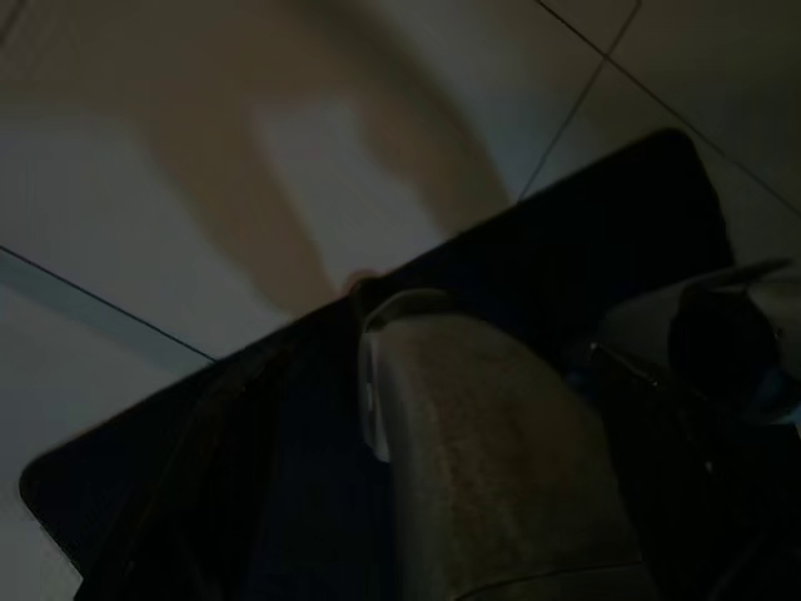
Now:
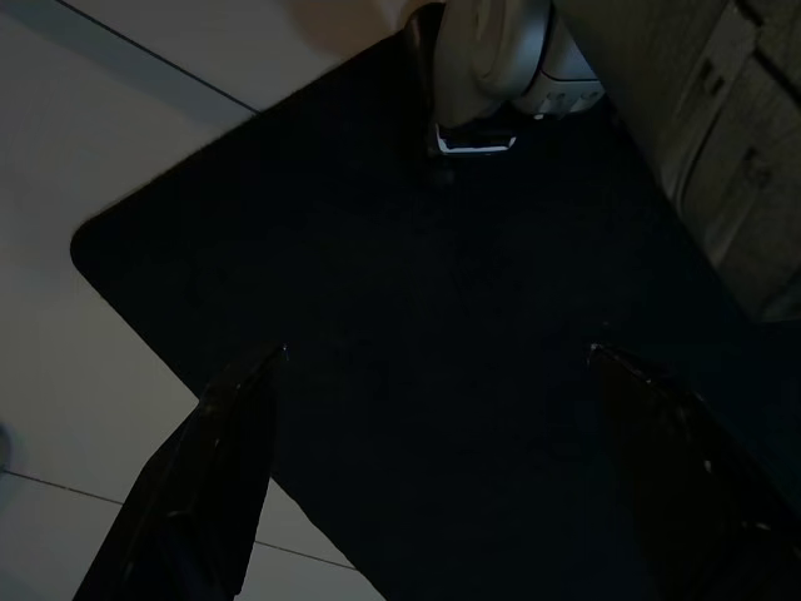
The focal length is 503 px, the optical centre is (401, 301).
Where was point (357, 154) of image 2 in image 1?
[302, 397]
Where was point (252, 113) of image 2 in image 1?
[209, 361]
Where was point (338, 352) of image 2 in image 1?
[284, 574]
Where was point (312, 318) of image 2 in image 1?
[259, 543]
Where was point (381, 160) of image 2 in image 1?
[323, 402]
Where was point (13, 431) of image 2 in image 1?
out of view
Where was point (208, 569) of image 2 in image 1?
on the gripper
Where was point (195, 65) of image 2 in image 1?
[164, 329]
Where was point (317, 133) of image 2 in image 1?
[267, 381]
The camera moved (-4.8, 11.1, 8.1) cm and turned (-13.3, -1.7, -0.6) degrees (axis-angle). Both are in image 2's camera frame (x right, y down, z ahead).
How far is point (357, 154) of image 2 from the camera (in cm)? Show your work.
In image 1: (302, 397)
Lens distortion: small
With the camera's turn undone = (302, 397) rotated by (13.3, 1.7, 0.6) degrees = (319, 278)
Parallax in y = 278 - 154 = 124 px
Pixels from centre = 278 - 301 = -23 px
Depth = (focal length * move down - pixels from centre * move ahead) / parallax = (503 * 11.1 - (-23) * 8.1) / 124 = (5583.3 - (-186.3)) / 124 = 5769.6 / 124 = 46.5 cm
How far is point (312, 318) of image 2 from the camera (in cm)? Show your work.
In image 1: (259, 543)
Lens distortion: small
With the camera's turn undone = (259, 543) rotated by (13.3, 1.7, 0.6) degrees = (284, 409)
Parallax in y = 409 - 318 = 91 px
Pixels from centre = 409 - 301 = 108 px
Depth = (focal length * move down - pixels from centre * move ahead) / parallax = (503 * 11.1 - 108 * 8.1) / 91 = (5583.3 - 874.8) / 91 = 4708.5 / 91 = 51.7 cm
